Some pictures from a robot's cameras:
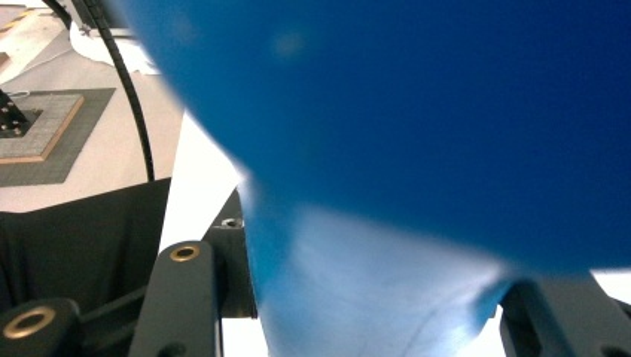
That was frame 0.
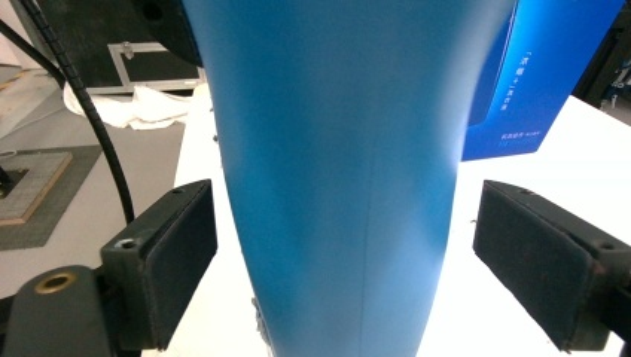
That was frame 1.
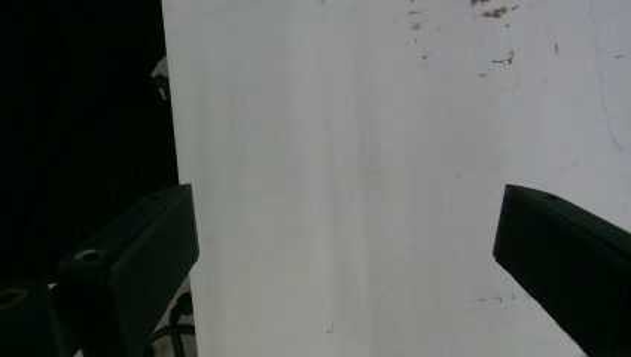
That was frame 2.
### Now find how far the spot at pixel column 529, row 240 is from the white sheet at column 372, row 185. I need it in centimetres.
14.5

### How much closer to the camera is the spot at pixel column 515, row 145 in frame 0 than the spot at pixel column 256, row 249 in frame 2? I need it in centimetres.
19.7

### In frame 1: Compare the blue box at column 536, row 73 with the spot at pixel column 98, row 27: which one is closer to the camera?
blue box at column 536, row 73

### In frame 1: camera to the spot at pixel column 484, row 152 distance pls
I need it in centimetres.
33.7

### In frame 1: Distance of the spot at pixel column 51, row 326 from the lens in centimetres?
4.7

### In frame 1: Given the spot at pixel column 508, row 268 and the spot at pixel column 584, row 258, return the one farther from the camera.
spot at pixel column 508, row 268

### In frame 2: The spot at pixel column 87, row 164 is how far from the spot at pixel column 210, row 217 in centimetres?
19.1

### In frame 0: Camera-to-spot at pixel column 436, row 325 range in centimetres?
6.7

